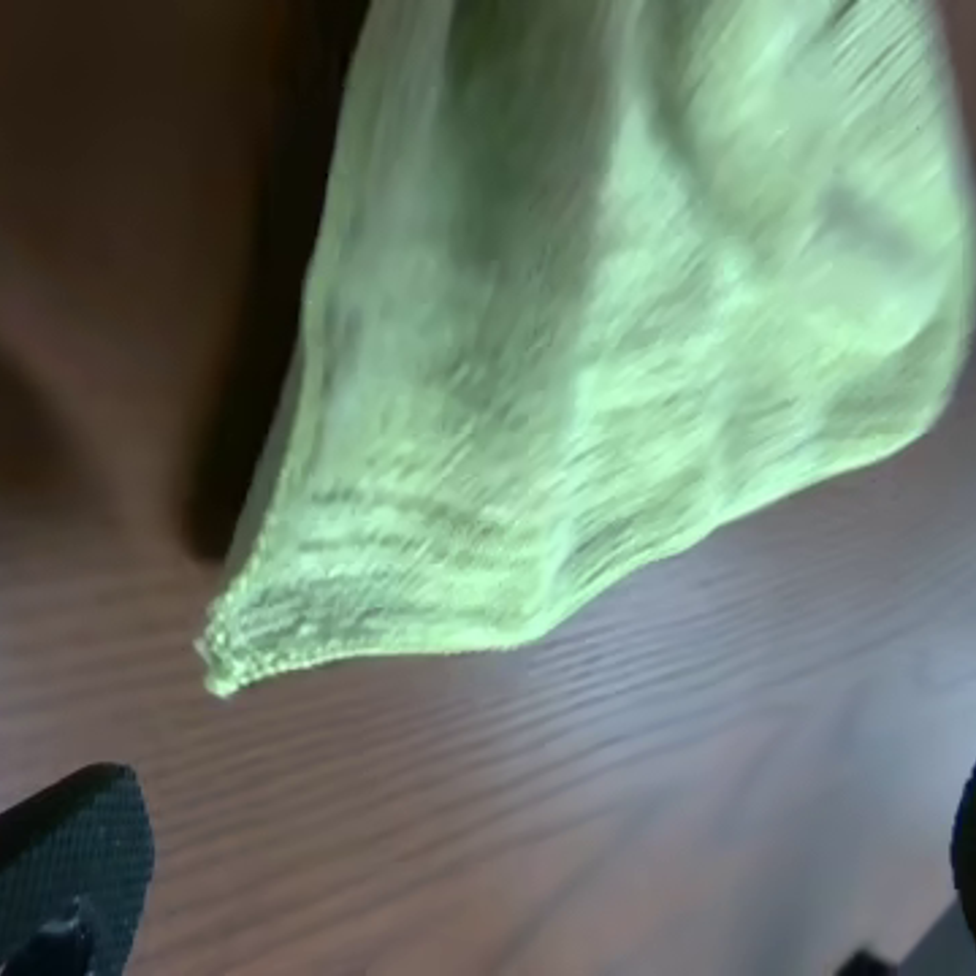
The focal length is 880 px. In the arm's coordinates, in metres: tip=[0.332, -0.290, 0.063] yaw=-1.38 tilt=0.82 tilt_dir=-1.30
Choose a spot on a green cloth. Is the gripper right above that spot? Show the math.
Green cloth: at (646, 261)
Spot straight below the gripper: (258, 618)
Offset right in the image ≈ 0.093 m
Offset up in the image ≈ 0.042 m
Image right, in the arm's axes = (cos(yaw), sin(yaw)) = (cos(-1.38), sin(-1.38)) = (0.190, -0.982)
Image up, in the arm's axes = (-sin(yaw), cos(yaw)) = (0.982, 0.190)
Move = offset right * image right + offset up * image up = 0.093 * (0.190, -0.982) + 0.042 * (0.982, 0.190) = (0.059, -0.083) m
Goal = tip + move = (0.332, -0.290) + (0.059, -0.083) = (0.391, -0.373) m
Length of the move = sqrt(0.059^2 + (-0.083)^2) = 0.102 m
Lined up (within 0.02 m)? 0.102 >= 0.02, so no
